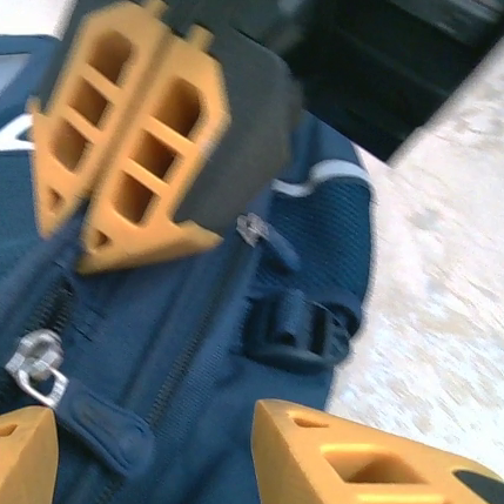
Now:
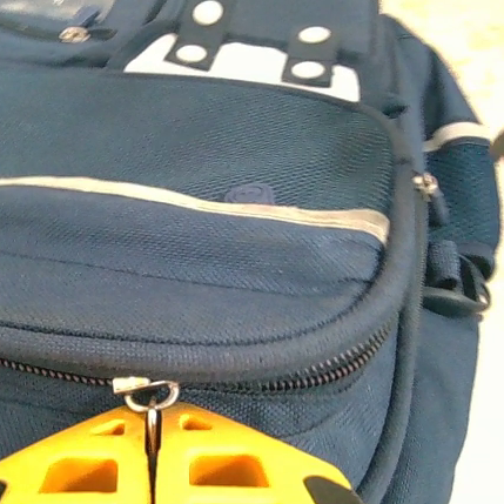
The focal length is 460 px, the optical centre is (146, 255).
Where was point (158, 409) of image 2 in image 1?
moved
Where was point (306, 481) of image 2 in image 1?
on the gripper
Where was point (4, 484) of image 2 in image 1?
on the gripper
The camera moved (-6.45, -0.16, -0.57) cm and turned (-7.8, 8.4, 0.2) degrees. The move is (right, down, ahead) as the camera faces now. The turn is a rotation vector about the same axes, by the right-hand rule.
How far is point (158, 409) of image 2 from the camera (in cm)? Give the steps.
Match in image 1: it moved, so can't triangulate
Estimated depth ~ 8.4 cm
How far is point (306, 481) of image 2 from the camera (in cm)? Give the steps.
Match in image 1: it moves with the camera, so can't triangulate
Estimated depth ~ 6.1 cm
